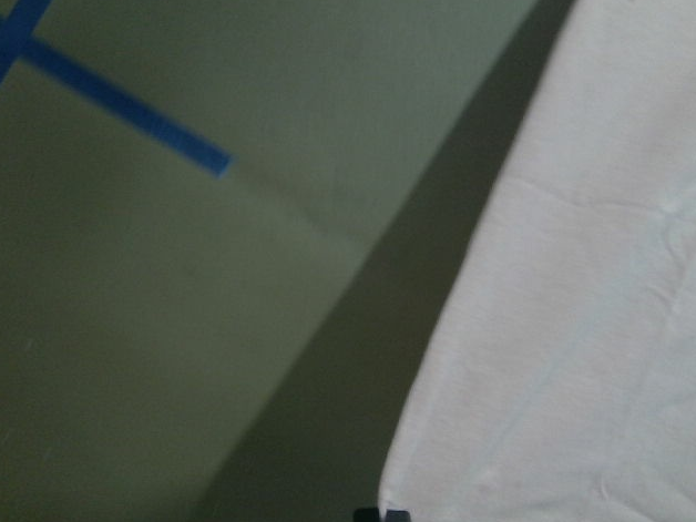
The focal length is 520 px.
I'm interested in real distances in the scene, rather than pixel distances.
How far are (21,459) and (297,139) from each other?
0.175 metres

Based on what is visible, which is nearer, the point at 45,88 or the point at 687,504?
the point at 45,88

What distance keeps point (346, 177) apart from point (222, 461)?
0.131m

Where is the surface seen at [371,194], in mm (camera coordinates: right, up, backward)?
(10, 28, -215)

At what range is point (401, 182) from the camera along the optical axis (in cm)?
21.5

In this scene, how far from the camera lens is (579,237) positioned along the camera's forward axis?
21.6cm

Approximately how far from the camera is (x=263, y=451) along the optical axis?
8.65 inches

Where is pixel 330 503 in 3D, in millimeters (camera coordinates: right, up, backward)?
(-7, -105, -223)

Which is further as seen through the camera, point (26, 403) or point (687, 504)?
point (687, 504)

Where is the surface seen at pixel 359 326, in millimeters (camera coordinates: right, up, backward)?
(5, -28, -219)

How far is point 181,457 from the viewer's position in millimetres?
217

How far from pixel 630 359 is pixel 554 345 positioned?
0.039m

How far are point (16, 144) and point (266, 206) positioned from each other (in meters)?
0.102

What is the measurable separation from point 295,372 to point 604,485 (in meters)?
0.144

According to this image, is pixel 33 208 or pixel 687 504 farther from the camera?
pixel 687 504

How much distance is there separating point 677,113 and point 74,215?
0.839ft

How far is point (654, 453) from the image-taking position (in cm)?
22.8

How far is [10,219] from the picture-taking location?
0.205 m

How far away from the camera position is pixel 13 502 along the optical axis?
0.212m

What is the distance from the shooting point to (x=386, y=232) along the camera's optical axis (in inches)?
8.53

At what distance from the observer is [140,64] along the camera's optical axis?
0.678 ft
